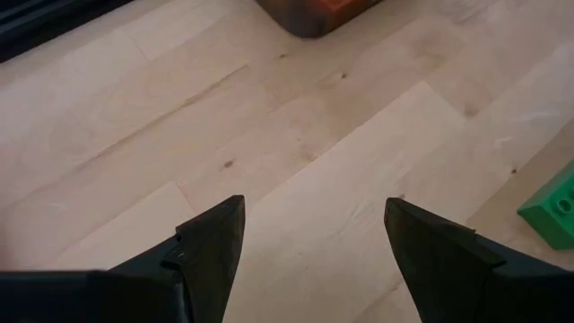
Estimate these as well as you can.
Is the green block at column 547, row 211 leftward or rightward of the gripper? Looks like right.
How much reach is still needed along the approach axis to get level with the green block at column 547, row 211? About 0.061 meters, forward only.
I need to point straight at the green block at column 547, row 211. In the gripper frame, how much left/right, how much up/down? You'd move 0.149 meters to the right and 0.032 meters down.
